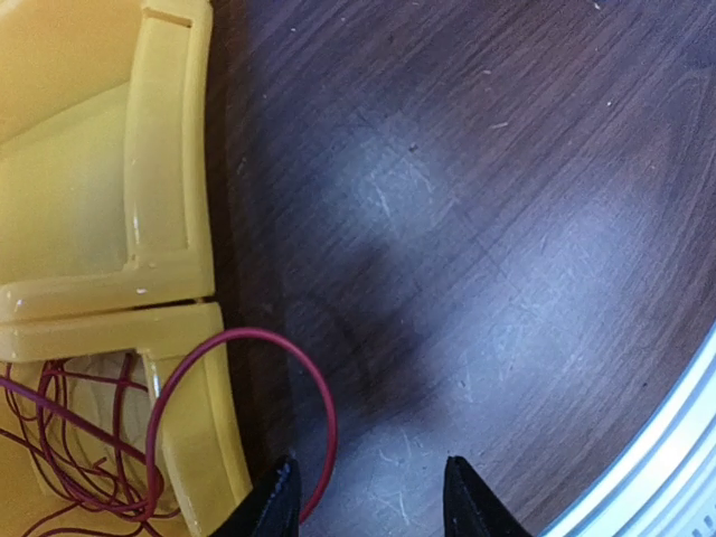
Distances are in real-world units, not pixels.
Based on this photo, what's the distance between point (553, 90) and point (216, 392)? Tell me briefly.
That's roughly 7.1 in.
Tell me how far into the scene point (549, 395) sits, measured from the camera. Tell me briefly.
Around 5.5 in.
Guess how far point (575, 396) is from the lens. Tell me briefly.
The depth is 5.5 in.
Depth reading at point (216, 392)? Tell me briefly.
Looks like 4.4 in.
